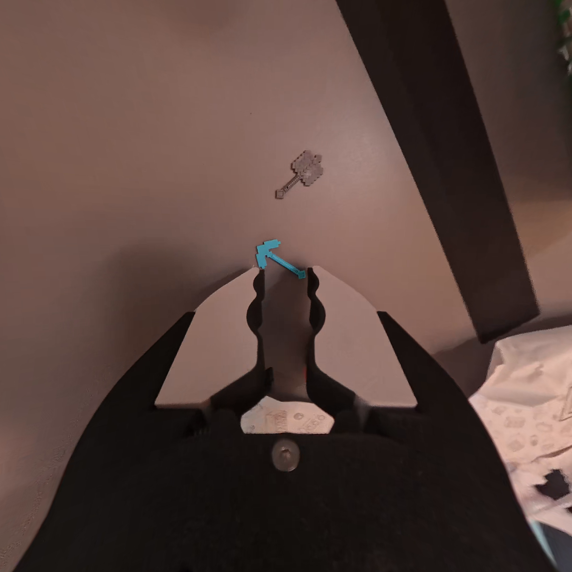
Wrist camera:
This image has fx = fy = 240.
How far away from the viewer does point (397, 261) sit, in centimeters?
15.9 centimeters

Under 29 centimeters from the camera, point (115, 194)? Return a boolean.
true

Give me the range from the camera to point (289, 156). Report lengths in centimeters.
13.5 centimeters

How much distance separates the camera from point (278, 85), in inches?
4.9 inches

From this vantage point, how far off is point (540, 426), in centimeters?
21.2 centimeters

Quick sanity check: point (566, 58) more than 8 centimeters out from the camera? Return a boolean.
true

